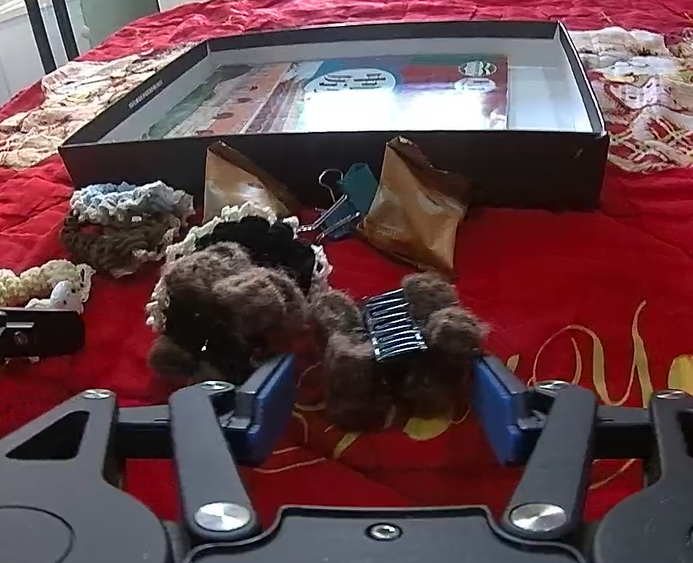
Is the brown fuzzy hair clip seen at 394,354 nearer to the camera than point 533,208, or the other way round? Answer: the brown fuzzy hair clip seen at 394,354
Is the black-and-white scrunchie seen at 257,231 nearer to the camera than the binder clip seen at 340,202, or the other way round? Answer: the black-and-white scrunchie
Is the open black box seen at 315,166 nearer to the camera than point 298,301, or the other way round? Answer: point 298,301
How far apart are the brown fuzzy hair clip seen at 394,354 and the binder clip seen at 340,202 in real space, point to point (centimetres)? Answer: roughly 12 centimetres
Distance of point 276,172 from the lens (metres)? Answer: roughly 0.27 metres
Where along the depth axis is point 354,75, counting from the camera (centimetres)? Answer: roughly 40 centimetres
